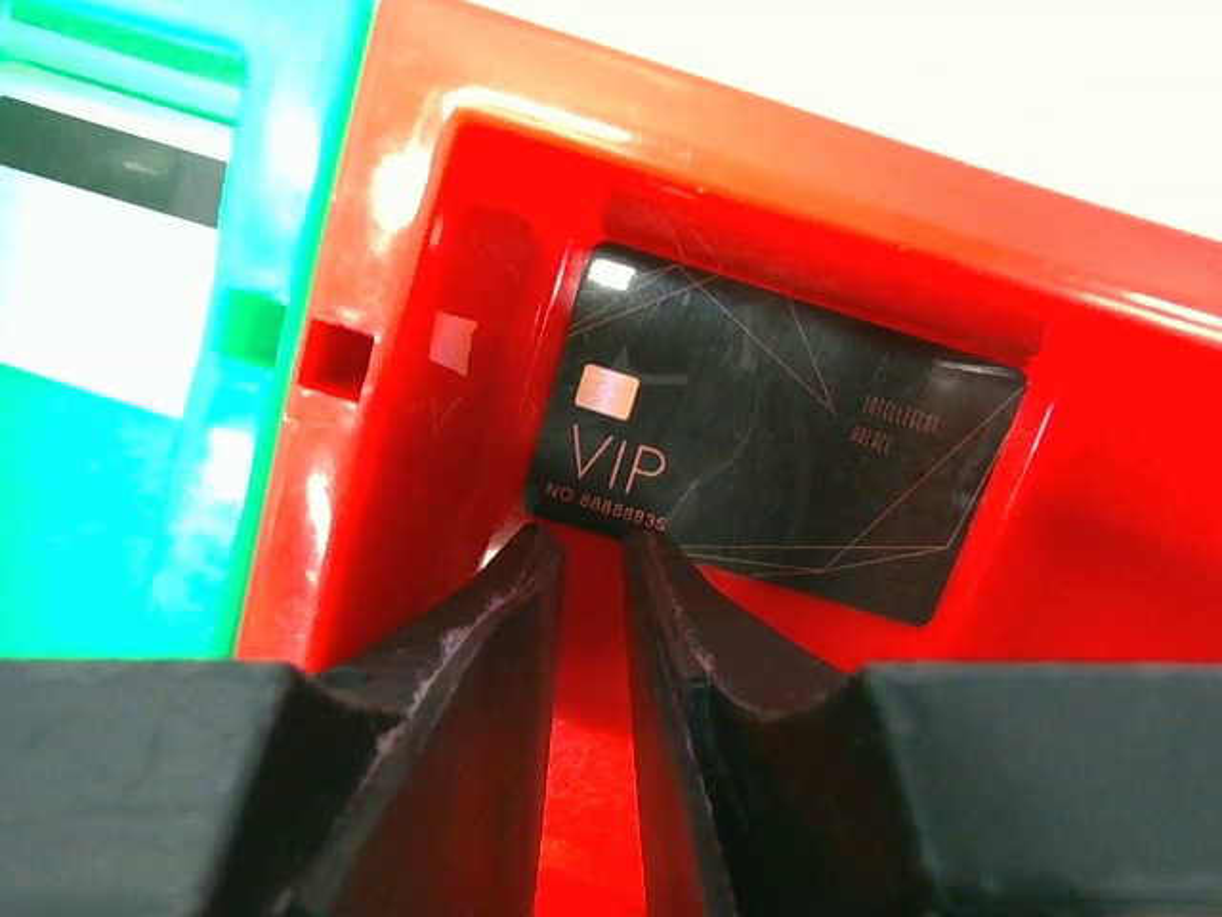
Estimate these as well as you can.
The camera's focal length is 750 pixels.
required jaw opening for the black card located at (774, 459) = 53 mm
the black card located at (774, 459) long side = 86 mm
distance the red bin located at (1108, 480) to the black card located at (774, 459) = 58 mm
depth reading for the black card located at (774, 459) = 145 mm
